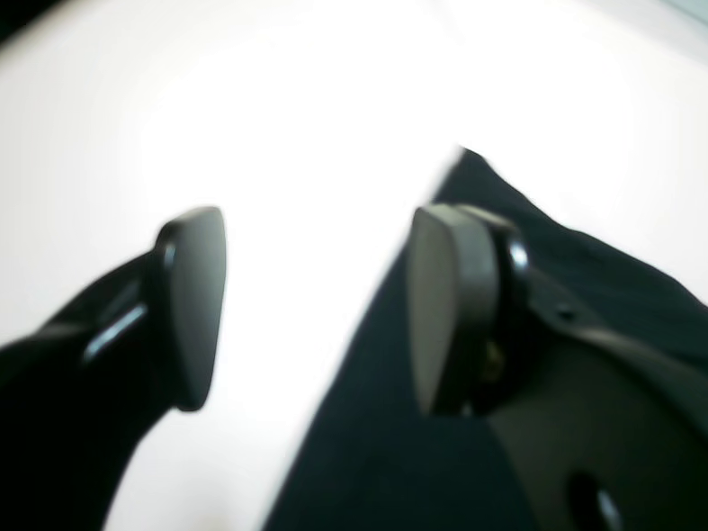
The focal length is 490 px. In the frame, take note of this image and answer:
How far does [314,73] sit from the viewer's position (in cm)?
36.3

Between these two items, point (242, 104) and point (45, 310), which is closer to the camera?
point (45, 310)

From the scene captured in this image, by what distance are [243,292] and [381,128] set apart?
16.2cm

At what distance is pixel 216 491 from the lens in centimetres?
22.4

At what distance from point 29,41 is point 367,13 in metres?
0.255

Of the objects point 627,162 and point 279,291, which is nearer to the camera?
point 279,291

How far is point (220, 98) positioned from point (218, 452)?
23.1 cm

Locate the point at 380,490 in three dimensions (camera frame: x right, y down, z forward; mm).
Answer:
(12, 108, 236)

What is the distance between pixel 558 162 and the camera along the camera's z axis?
0.376 meters

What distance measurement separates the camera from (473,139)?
0.367 meters

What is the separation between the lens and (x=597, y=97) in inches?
16.53

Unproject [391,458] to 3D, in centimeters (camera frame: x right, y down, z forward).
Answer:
(1.8, 9.6, 24.3)

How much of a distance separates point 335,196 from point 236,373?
13.0cm

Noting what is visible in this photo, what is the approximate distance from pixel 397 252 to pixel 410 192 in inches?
1.94

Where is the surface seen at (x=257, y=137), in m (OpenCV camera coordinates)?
(-0.065, -0.086, 0.325)

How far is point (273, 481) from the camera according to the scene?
0.232 m

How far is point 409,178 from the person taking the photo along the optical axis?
13.28 inches

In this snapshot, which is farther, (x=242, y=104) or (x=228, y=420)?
(x=242, y=104)

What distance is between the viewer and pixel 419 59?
39.5 cm

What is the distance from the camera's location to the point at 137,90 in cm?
32.1

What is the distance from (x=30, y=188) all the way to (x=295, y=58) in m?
0.205
